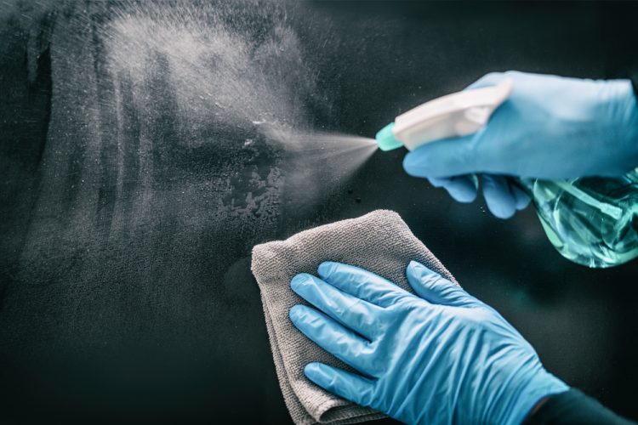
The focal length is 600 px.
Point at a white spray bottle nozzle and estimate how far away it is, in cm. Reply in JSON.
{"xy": [444, 117], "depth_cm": 41.9}
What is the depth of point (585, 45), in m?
0.573
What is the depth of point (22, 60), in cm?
53.8
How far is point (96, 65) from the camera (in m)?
0.539
